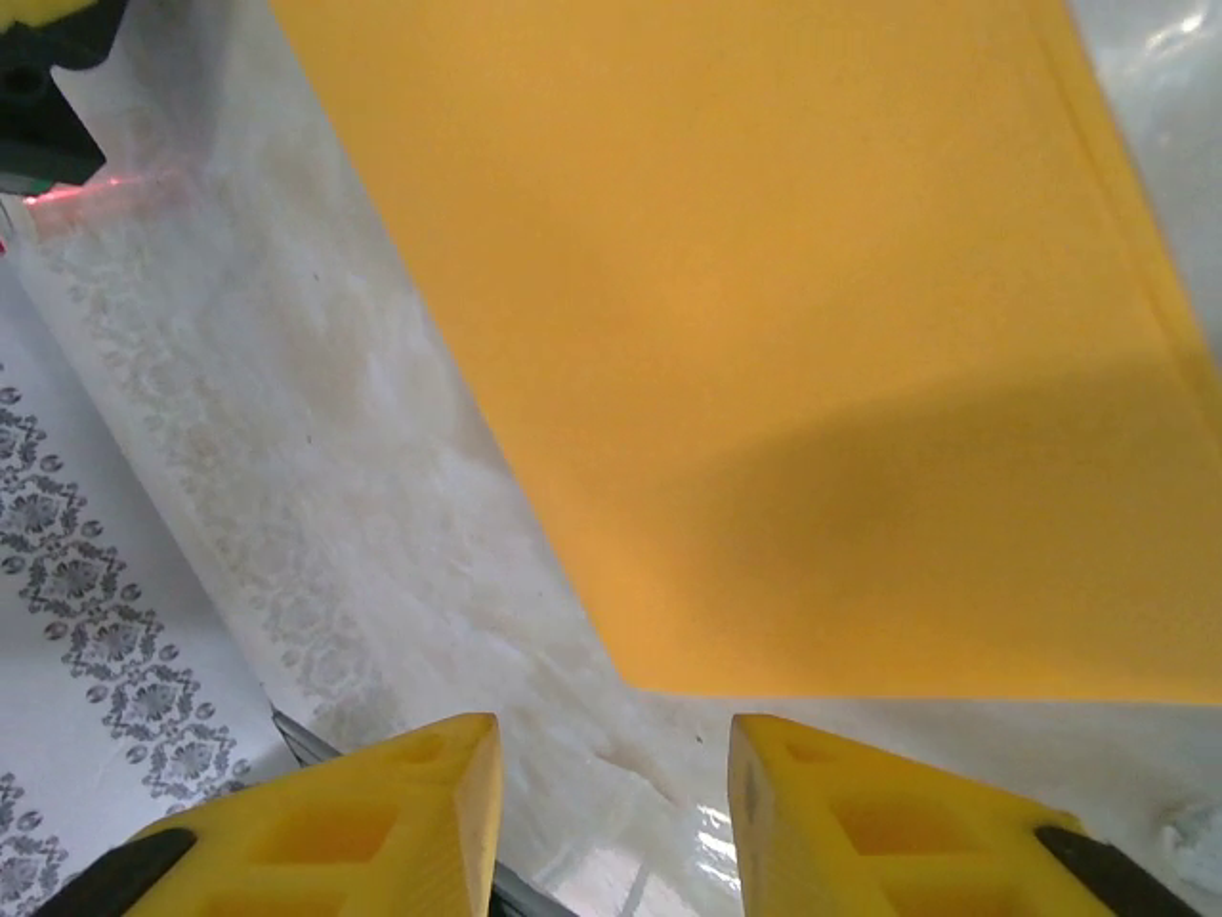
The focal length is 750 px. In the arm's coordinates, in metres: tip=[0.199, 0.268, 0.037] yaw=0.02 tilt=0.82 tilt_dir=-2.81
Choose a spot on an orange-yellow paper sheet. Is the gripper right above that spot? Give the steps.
Orange-yellow paper sheet: pixel (804, 295)
Spot straight below the gripper: (753, 624)
Offset right in the image ≈ -0.001 m
Offset up in the image ≈ 0.051 m
Image right, in the arm's axes = (cos(yaw), sin(yaw)) = (cos(0.02), sin(0.02)) = (1.000, 0.020)
Image up, in the arm's axes = (-sin(yaw), cos(yaw)) = (-0.020, 1.000)
Move = offset right × image right + offset up × image up = -0.001 × (1.000, 0.020) + 0.051 × (-0.020, 1.000) = (-0.002, 0.051) m
Target = tip + move = (0.199, 0.268) + (-0.002, 0.051) = (0.197, 0.319) m
Length of the move = √((-0.002)² + 0.051²) = 0.051 m
Lined up (within 0.02 m)? 0.051 ≥ 0.02, so no
